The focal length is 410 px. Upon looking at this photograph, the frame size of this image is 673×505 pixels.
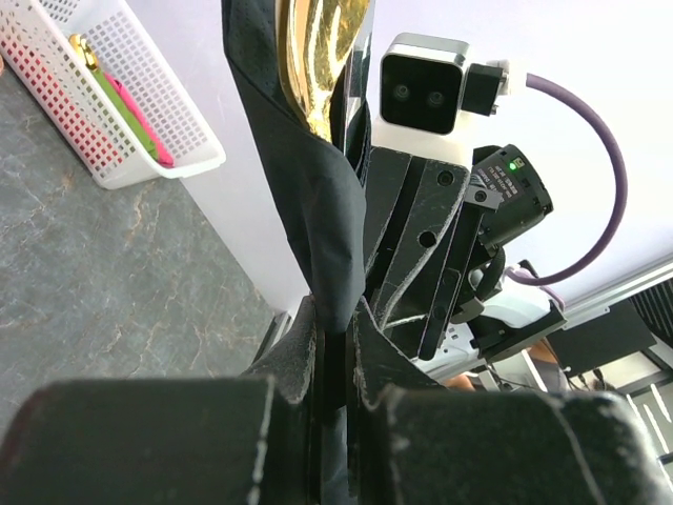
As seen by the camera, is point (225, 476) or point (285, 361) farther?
point (285, 361)

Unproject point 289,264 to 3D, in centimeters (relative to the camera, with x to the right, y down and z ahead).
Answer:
(-11.0, 2.2, 85.7)

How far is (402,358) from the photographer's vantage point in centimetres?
9.2

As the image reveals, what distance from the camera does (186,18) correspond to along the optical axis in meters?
0.724

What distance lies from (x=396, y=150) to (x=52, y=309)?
0.395 m

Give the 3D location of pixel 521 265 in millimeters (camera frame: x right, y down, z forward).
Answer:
(234, 15, 538)

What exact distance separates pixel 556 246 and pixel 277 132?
2.781 feet

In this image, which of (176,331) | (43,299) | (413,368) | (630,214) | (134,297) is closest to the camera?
(413,368)

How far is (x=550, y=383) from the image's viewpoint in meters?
1.009

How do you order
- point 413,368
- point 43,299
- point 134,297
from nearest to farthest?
point 413,368 → point 43,299 → point 134,297

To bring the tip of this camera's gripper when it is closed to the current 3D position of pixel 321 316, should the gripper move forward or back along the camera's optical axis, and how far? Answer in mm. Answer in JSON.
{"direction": "back", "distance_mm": 34}

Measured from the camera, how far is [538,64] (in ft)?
2.283

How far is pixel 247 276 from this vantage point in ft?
2.731

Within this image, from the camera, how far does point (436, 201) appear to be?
19.5cm

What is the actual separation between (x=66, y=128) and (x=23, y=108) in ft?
0.158

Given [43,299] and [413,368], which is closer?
[413,368]

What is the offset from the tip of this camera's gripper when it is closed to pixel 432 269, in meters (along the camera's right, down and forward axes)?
(0.047, -0.011, 0.059)

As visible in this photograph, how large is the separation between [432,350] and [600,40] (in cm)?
71.5

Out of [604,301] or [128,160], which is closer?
[128,160]

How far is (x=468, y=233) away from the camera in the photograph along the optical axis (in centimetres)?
22.2

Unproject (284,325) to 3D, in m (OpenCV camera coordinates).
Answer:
(-0.121, 0.150, 0.862)

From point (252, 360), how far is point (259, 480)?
0.695m

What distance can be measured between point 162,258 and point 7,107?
256 millimetres

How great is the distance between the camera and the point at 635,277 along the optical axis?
2.670 feet

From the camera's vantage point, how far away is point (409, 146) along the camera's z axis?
21.7 cm

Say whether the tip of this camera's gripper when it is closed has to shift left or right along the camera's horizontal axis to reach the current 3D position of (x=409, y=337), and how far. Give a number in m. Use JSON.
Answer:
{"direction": "right", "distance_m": 0.036}

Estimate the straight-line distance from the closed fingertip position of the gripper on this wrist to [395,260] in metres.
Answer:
0.045
